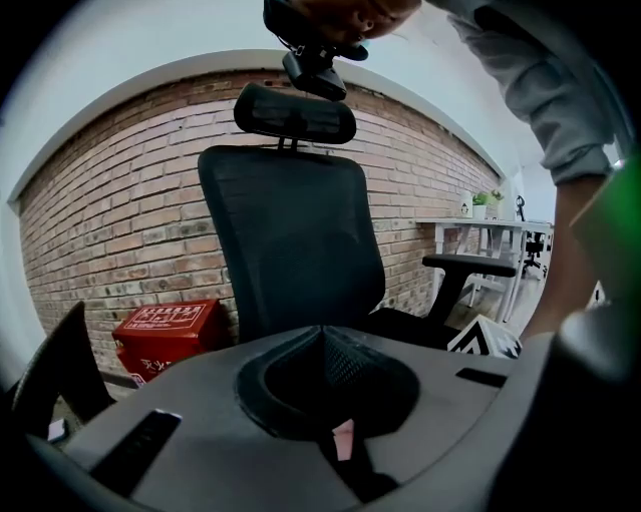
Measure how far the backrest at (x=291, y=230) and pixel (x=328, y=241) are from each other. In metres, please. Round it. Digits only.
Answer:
0.11
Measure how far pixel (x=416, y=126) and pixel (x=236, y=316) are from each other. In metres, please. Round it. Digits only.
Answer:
1.43
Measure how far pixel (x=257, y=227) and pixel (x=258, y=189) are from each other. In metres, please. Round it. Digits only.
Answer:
0.11
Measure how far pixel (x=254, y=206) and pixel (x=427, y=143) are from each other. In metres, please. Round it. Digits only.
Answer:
1.12
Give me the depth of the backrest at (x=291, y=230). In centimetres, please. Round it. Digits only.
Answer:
41
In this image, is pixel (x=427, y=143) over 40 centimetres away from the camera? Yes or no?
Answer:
Yes
